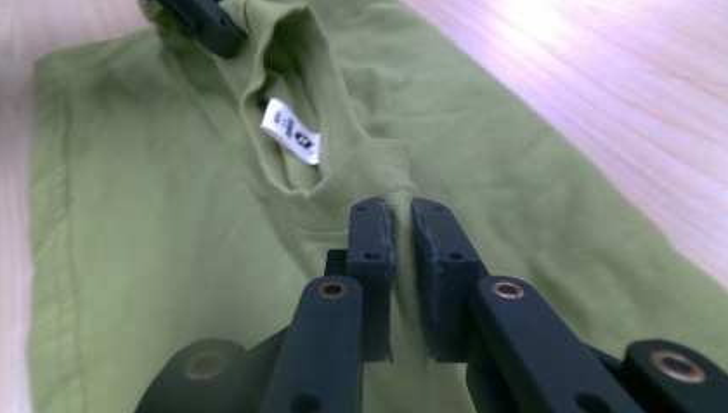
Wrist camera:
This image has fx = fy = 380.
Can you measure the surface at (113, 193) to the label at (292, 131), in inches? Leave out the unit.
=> 4.3
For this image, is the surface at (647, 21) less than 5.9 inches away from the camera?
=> Nope
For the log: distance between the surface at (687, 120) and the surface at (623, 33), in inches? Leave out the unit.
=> 2.9
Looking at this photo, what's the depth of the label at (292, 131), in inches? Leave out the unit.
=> 7.2
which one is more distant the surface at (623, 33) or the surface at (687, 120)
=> surface at (623, 33)
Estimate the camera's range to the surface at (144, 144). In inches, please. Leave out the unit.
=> 8.8
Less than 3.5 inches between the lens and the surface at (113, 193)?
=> Nope
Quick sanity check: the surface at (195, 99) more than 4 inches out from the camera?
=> Yep
